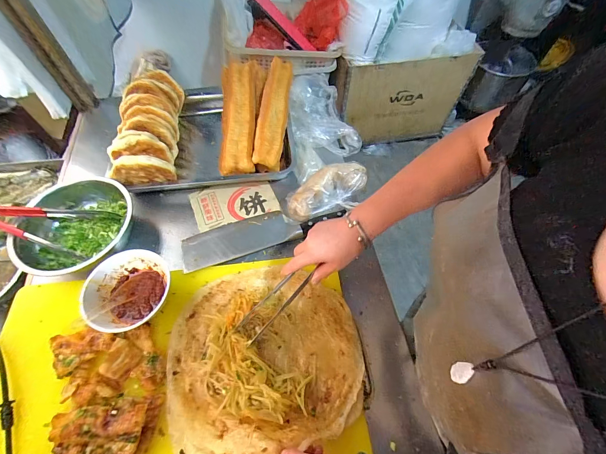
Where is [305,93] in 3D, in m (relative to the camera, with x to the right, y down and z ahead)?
(0.007, -0.345, 0.738)

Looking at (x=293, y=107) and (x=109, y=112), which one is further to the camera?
(x=109, y=112)

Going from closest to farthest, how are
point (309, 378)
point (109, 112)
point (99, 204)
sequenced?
1. point (309, 378)
2. point (99, 204)
3. point (109, 112)

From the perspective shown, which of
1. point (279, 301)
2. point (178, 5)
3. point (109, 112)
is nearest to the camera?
point (279, 301)

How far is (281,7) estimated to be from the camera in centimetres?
134.2

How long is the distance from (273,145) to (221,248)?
9.34 inches

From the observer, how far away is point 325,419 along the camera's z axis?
40.3cm

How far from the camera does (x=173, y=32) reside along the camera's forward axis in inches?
54.37

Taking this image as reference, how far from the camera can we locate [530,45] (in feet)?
4.878

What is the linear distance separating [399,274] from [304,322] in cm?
106.8

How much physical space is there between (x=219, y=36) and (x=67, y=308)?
1.101 m

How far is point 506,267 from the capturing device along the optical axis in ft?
0.675

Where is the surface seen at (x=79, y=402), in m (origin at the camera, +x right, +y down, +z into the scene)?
(-0.308, 0.242, 0.395)

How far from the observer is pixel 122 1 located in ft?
3.734

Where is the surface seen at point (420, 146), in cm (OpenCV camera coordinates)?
(75.0, -51.7, 183.0)

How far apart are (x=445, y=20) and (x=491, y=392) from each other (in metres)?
1.745

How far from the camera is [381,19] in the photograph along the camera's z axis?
47.21 inches

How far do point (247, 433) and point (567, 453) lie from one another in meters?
0.327

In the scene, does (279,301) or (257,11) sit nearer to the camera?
(279,301)

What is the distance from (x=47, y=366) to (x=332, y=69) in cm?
141.4

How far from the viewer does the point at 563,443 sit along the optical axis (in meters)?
0.153

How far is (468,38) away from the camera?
153.3cm

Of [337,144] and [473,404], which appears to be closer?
[473,404]
